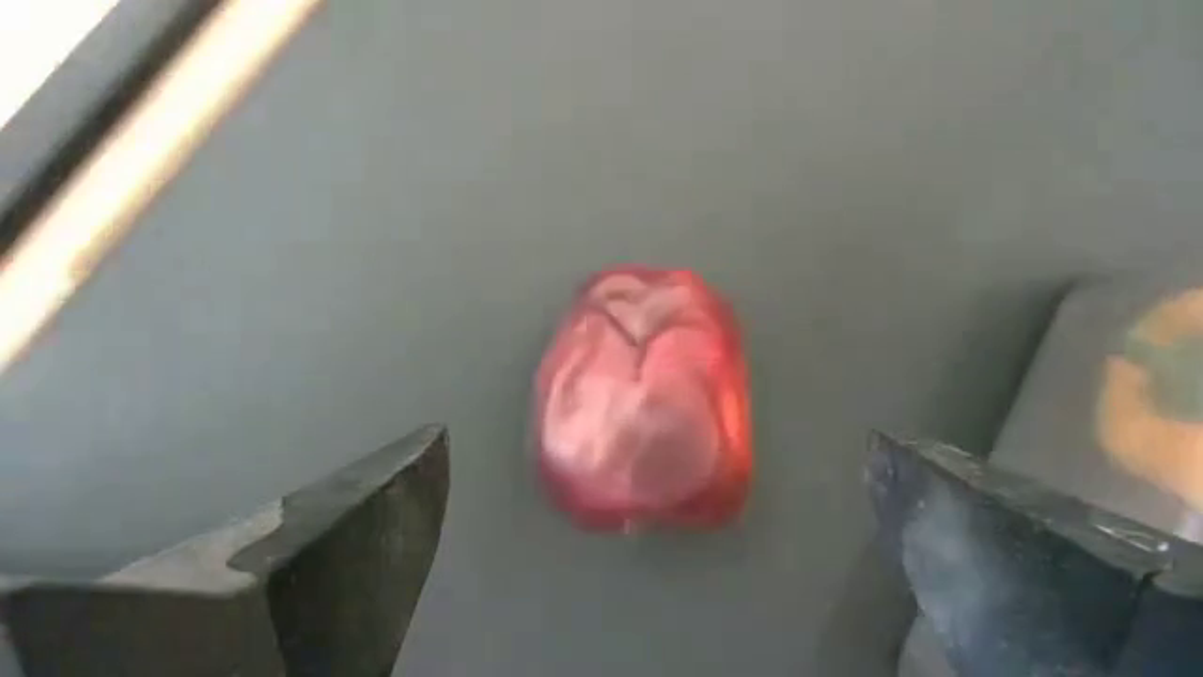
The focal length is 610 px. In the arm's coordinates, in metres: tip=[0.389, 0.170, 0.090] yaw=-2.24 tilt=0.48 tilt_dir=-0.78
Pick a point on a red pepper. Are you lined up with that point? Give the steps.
Red pepper: pixel (641, 397)
Going straight down, the gripper lands at: (642, 445)
Offset right in the picture: about 0.000 m
Offset up in the picture: about 0.011 m
Picture right, in the arm's axes = (cos(yaw), sin(yaw)) = (cos(-2.24), sin(-2.24)) = (-0.620, -0.784)
Picture up, in the arm's axes = (-sin(yaw), cos(yaw)) = (0.784, -0.620)
Move = offset right * picture right + offset up * picture up = 0.000 * (-0.620, -0.784) + 0.011 * (0.784, -0.620) = (0.009, -0.007) m
New position = tip + move = (0.389, 0.170) + (0.009, -0.007) = (0.398, 0.163) m
Length of the move = sqrt(0.009^2 + (-0.007)^2) = 0.011 m
Lined up (within 0.02 m)? 0.011 < 0.02, so yes
